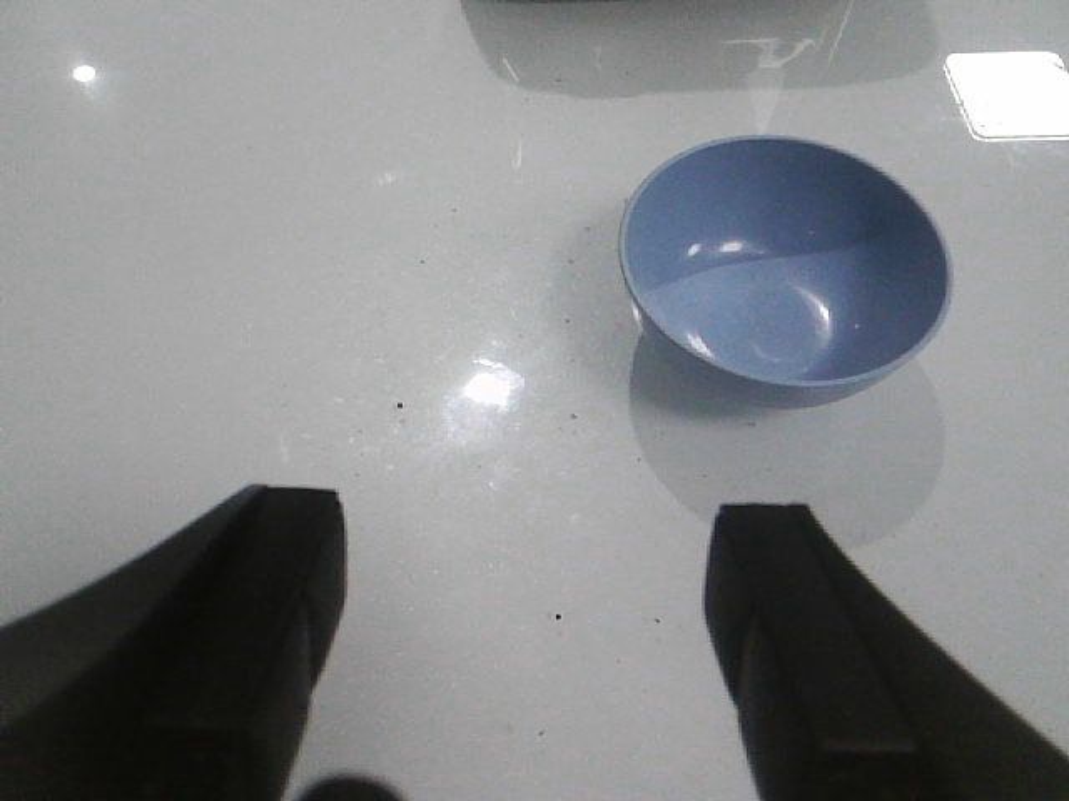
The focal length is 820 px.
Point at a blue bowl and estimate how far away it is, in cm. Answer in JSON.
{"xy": [789, 271], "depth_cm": 39.4}
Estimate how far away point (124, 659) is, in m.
0.076
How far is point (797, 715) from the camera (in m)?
0.080
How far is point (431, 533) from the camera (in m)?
0.332
